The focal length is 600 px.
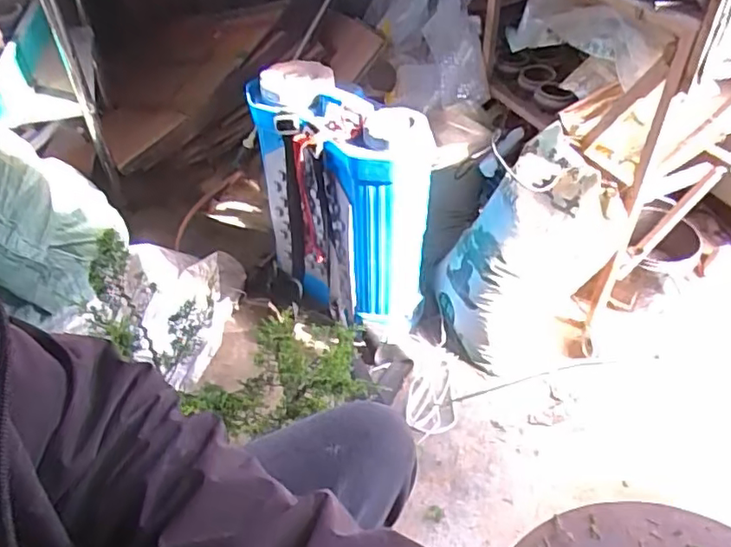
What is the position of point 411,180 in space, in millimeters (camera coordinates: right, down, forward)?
(81, -163, 1054)

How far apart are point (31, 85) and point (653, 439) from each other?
147.7cm

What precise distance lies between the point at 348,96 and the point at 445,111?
1.261 ft

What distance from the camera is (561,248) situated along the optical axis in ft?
3.70

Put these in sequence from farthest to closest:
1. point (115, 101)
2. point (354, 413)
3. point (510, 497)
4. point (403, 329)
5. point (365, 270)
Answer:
point (115, 101)
point (403, 329)
point (365, 270)
point (510, 497)
point (354, 413)

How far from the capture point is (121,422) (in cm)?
31.1

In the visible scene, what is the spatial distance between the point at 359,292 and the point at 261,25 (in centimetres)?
86.9

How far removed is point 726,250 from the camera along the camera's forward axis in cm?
139.4

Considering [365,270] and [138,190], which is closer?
[365,270]

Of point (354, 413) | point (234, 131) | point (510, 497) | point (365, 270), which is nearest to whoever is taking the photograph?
point (354, 413)

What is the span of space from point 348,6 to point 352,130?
25.72 inches

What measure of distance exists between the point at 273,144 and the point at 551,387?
2.244 ft

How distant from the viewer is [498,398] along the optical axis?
113.1 cm

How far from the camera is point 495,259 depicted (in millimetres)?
1116

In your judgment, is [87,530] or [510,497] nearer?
[87,530]

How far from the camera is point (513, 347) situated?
3.739 feet

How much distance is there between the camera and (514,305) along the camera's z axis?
3.633 ft

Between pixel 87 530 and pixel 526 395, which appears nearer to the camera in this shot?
pixel 87 530

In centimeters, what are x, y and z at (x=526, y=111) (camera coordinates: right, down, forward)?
(33.4, -33.8, 125.2)

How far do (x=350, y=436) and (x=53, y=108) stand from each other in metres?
1.14

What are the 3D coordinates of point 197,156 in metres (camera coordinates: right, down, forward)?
(-0.406, -0.284, 1.457)

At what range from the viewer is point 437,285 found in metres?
1.25

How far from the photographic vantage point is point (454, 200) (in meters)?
1.32
